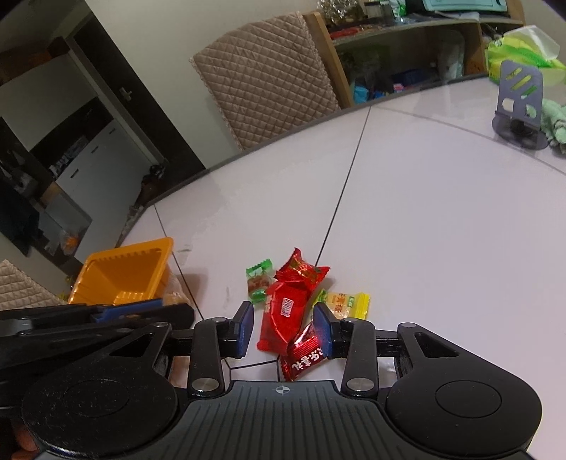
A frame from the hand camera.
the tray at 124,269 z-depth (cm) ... 29.4
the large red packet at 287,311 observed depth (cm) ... 18.9
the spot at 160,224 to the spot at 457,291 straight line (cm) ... 42.9
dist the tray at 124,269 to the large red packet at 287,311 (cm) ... 23.2
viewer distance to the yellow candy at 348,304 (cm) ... 18.7
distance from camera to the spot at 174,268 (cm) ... 32.5
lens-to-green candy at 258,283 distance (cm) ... 23.1
